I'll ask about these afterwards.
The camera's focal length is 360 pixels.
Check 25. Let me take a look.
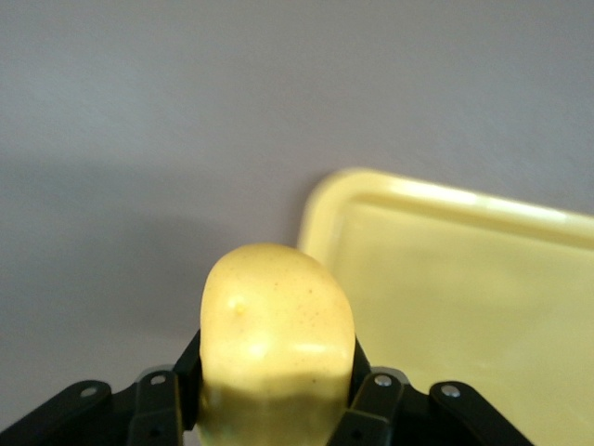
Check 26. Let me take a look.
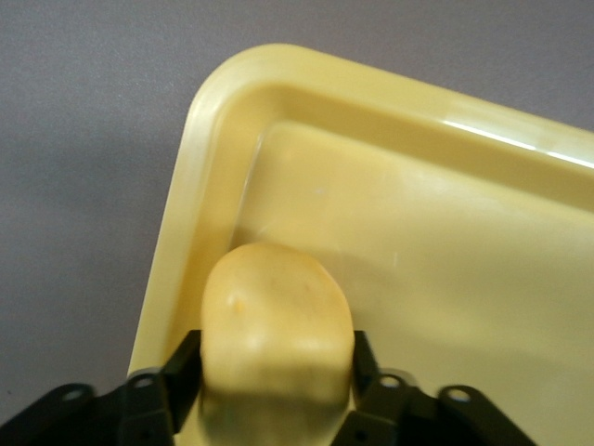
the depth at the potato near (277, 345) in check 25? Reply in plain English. That's 4.9 inches.
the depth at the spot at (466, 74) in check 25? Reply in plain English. Roughly 10.3 inches.
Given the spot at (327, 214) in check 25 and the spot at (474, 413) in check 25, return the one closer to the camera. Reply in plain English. The spot at (474, 413) in check 25 is nearer the lens.
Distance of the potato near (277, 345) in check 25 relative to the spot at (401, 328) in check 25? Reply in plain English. It's about 7.3 inches.
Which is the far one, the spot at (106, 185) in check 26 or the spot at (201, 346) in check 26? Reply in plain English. That's the spot at (106, 185) in check 26.
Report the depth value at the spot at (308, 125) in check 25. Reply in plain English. The camera is 10.5 inches from the spot at (308, 125) in check 25.
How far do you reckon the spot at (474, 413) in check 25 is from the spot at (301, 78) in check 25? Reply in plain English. Around 9.3 inches.
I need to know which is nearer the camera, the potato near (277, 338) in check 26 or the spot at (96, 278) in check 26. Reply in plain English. The potato near (277, 338) in check 26, by the look of it.
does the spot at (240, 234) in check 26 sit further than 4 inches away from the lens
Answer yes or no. yes
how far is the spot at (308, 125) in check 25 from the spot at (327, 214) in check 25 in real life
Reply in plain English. Just about 2.7 inches.
